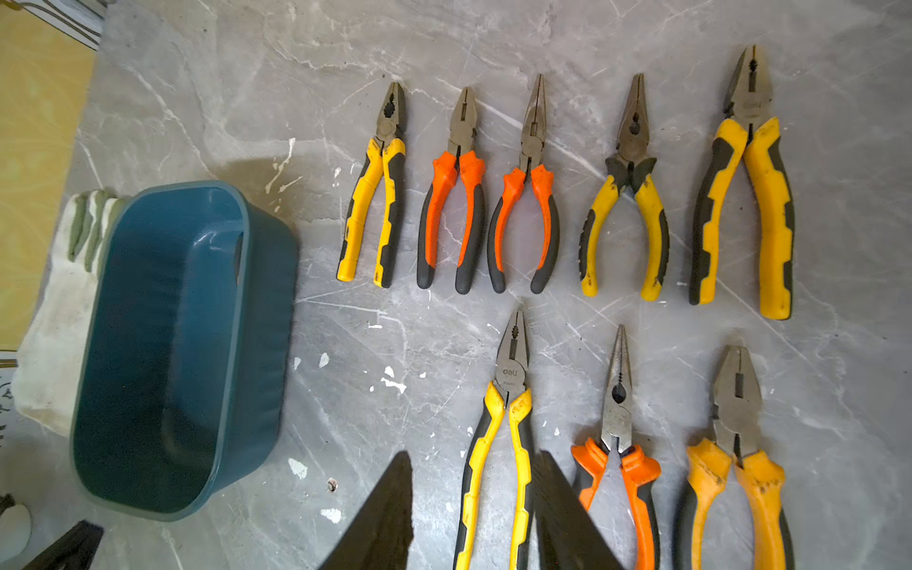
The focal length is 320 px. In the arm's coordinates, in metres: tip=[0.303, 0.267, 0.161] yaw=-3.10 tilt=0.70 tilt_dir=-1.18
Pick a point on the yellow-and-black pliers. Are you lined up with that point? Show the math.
Yellow-and-black pliers: at (384, 161)
Spot straight below the gripper: (521, 401)
Offset right in the picture ≈ -0.115 m
Offset up in the picture ≈ 0.187 m
Picture right, in the arm's axes = (cos(yaw), sin(yaw)) = (cos(-3.10), sin(-3.10)) = (-0.999, -0.042)
Picture up, in the arm's axes = (-sin(yaw), cos(yaw)) = (0.042, -0.999)
Move = offset right * picture right + offset up * picture up = -0.115 * (-0.999, -0.042) + 0.187 * (0.042, -0.999) = (0.123, -0.182) m
New position = tip + move = (0.303, 0.267) + (0.123, -0.182) = (0.426, 0.085) m
Distance to move = sqrt(0.123^2 + (-0.182)^2) = 0.220 m
Lined up (within 0.02 m)? 0.220 >= 0.02, so no
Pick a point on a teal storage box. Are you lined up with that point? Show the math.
Teal storage box: at (182, 384)
Spot straight below the gripper: (521, 401)
Offset right in the picture ≈ -0.342 m
Offset up in the picture ≈ -0.002 m
Picture right, in the arm's axes = (cos(yaw), sin(yaw)) = (cos(-3.10), sin(-3.10)) = (-0.999, -0.042)
Picture up, in the arm's axes = (-sin(yaw), cos(yaw)) = (0.042, -0.999)
Move = offset right * picture right + offset up * picture up = -0.342 * (-0.999, -0.042) + (-0.002) * (0.042, -0.999) = (0.342, 0.016) m
New position = tip + move = (0.303, 0.267) + (0.342, 0.016) = (0.645, 0.283) m
Distance to move = sqrt(0.342^2 + 0.016^2) = 0.342 m
Lined up (within 0.02 m)? 0.342 >= 0.02, so no
